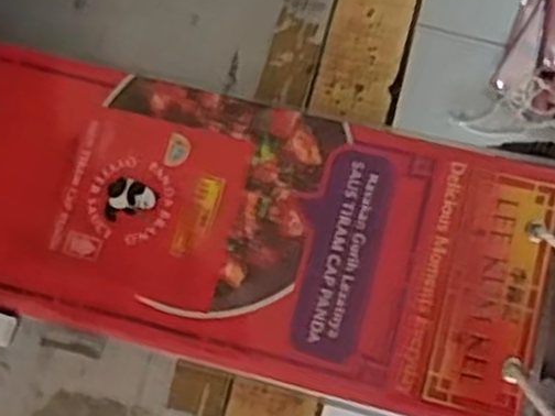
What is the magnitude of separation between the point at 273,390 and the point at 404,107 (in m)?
0.971

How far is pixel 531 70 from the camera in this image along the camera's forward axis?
50.07 inches

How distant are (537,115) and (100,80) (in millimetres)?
986

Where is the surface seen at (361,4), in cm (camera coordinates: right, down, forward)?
(3.7, -8.9, 37.1)

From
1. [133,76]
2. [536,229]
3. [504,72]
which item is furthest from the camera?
[504,72]

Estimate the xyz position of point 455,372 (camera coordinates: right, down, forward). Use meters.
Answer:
(0.067, 0.062, 0.326)

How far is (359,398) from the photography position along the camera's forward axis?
332mm

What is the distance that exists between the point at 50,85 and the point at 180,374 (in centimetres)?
13.5

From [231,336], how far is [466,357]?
91 millimetres

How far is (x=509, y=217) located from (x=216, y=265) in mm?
118

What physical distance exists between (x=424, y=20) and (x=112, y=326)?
1057 mm

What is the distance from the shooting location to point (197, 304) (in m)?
0.346

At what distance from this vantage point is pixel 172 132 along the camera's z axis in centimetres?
36.4

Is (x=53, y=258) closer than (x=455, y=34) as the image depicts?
Yes

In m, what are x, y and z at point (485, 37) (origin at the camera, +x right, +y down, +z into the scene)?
(0.322, -0.264, 1.299)

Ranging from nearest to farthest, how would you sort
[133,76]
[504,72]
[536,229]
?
[536,229], [133,76], [504,72]

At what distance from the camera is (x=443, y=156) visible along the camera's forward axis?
344 mm

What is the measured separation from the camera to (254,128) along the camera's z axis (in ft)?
1.176

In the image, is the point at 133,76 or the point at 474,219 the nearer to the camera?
the point at 474,219

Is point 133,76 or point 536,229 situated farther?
point 133,76

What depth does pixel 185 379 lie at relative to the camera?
1.134 feet

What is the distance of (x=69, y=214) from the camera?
0.360 meters

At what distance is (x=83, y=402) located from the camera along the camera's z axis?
13.72 inches
